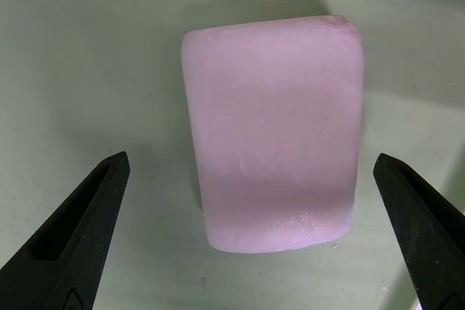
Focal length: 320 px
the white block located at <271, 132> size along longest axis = 8.5 centimetres
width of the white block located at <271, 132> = 5.8 centimetres
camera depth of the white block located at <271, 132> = 10.9 centimetres
